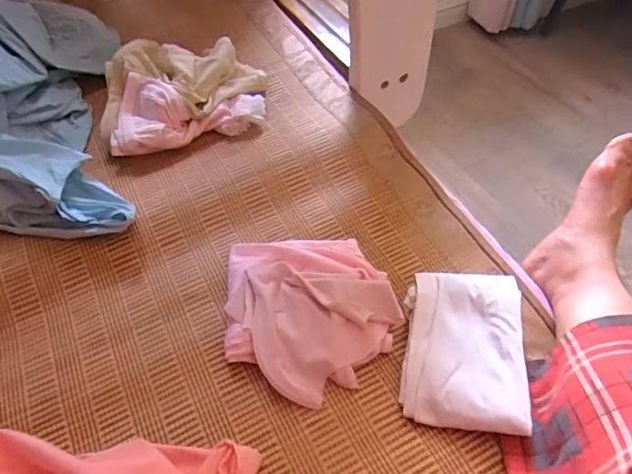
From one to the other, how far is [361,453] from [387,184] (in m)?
0.32

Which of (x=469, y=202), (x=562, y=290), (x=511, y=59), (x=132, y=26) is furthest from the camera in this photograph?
(x=511, y=59)

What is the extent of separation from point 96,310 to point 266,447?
0.23 meters

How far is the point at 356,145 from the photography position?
2.162 feet

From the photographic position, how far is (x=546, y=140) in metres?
1.39

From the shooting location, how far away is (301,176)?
2.071ft

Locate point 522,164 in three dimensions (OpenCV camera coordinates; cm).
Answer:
(52.9, -18.7, 134.1)

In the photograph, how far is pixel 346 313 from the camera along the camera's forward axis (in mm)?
493

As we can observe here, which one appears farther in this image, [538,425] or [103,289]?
[103,289]

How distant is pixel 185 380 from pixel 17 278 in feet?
0.75

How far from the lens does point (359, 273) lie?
53.3cm

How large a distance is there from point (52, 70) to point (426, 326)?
640mm

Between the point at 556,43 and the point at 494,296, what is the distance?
4.787 ft

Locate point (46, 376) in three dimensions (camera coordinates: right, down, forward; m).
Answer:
(-0.265, 0.137, 0.487)

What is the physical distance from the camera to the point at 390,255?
0.58 meters

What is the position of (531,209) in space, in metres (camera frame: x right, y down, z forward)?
(0.504, -0.065, 1.223)

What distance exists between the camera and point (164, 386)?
0.48 metres

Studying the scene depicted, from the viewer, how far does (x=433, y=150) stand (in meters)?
1.34

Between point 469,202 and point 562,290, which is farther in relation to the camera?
point 469,202

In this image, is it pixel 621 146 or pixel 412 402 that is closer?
pixel 412 402

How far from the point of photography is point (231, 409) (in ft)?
1.54

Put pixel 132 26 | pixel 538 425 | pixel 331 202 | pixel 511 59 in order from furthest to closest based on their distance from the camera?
pixel 511 59 > pixel 132 26 > pixel 331 202 > pixel 538 425

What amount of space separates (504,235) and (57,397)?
0.96 meters
